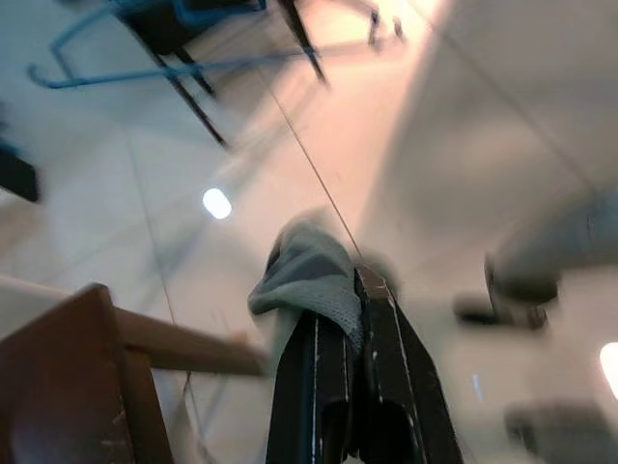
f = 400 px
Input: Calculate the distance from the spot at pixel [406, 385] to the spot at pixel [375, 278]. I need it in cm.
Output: 2.8
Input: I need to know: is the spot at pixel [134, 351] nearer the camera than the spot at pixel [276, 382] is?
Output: No.
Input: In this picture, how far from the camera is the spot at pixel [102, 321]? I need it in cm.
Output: 40.3
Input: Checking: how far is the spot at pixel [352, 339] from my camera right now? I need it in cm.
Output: 7.5
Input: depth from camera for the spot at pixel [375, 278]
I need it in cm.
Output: 9.0
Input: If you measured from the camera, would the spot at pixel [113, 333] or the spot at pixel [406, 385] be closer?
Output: spot at pixel [406, 385]
